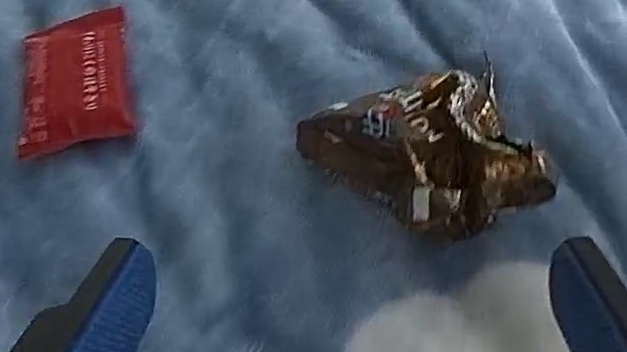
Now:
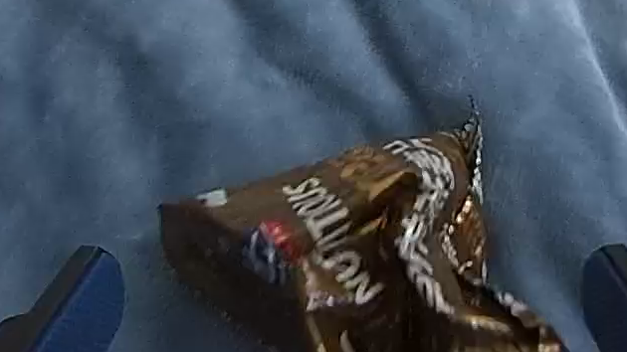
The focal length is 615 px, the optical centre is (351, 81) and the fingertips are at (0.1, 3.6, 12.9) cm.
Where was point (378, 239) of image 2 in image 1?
[438, 111]
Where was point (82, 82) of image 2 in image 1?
[228, 63]
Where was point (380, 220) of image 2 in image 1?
[438, 100]
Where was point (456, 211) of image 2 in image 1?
[481, 105]
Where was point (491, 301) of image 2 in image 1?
[503, 140]
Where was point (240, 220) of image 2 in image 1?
[358, 109]
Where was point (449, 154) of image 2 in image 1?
[472, 74]
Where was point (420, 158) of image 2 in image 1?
[458, 73]
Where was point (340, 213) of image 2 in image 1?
[417, 94]
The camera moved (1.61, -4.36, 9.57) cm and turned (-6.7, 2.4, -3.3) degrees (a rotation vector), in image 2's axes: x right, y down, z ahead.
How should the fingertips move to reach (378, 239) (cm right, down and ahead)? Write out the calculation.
Match in image 1: (438, 111)
Lens distortion: small
Without the rotation = (438, 111) rotated by (6.7, -2.4, 3.3) degrees = (412, 43)
Shift in y = 43 - 239 = -196 px
Pixels from centre = 43 - 81 = -38 px
Depth = (focal length * move down - pixels from centre * move ahead) / shift = (615 * (-4.36) - (-38) * 9.57) / (-196) = (-2681.4 - (-363.66)) / (-196) = -2317.74 / (-196) = 11.8 cm
Right of the camera = (x - centre x) * depth / focal length = (378 - 351) * 11.8 / 615 = 0.5 cm
Down from the camera = (y - centre y) * depth / focal length = (239 - 81) * 11.8 / 615 = 3.0 cm
From the fingertips = (right, down, depth) - fingertips = (0.5, 3.0, 11.8) - (0.1, 3.6, 12.9) = (0.4, -0.6, -1.1) cm
Is that point where the fingertips would close? yes
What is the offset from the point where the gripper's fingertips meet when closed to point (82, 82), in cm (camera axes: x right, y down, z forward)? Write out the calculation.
Match in image 1: (228, 63)
Lens distortion: too large to triangulate
Estimated depth ~ 17.1 cm
Right of the camera ~ -8.0 cm
Down from the camera ~ 0.0 cm
From the fingertips = (right, down, depth) - fingertips = (-8.0, 0.0, 17.1) - (0.1, 3.6, 12.9) = (-8.1, -3.6, 4.2) cm
Is that point where the fingertips would close? no
